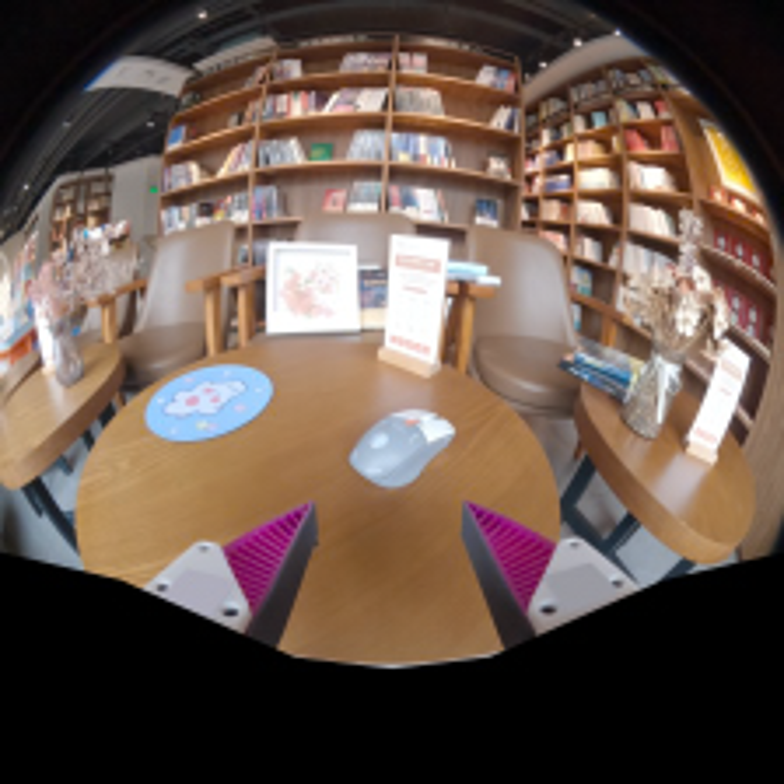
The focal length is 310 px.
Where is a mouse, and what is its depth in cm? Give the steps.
Pixel: (397, 446)
Edge pixels: (378, 422), (423, 467)
Apparent size = sqrt((423 - 378)^2 + (467 - 422)^2) = 64 px
Physical size ≈ 6.3 cm
Depth = focal length * physical size / apparent size = 310 * 6.3 / 64 = 30.5 cm
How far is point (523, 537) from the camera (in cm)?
10.9
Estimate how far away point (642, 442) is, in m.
0.359
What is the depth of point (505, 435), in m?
0.369
